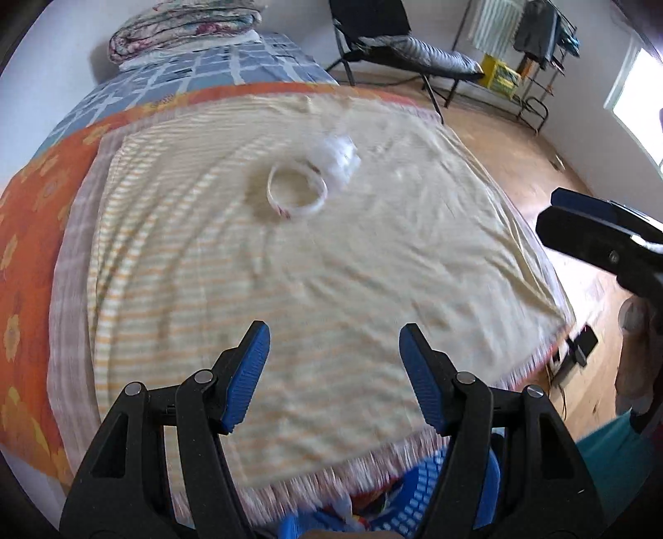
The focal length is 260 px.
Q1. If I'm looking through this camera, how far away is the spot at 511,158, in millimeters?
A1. 1222 millimeters.

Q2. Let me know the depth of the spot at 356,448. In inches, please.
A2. 5.6 inches.

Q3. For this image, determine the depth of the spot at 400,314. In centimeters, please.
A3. 20.3 centimeters.

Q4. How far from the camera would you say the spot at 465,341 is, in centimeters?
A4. 20.1 centimeters.

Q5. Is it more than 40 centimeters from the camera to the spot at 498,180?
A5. Yes.

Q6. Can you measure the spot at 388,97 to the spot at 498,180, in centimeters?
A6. 82.2 centimeters.

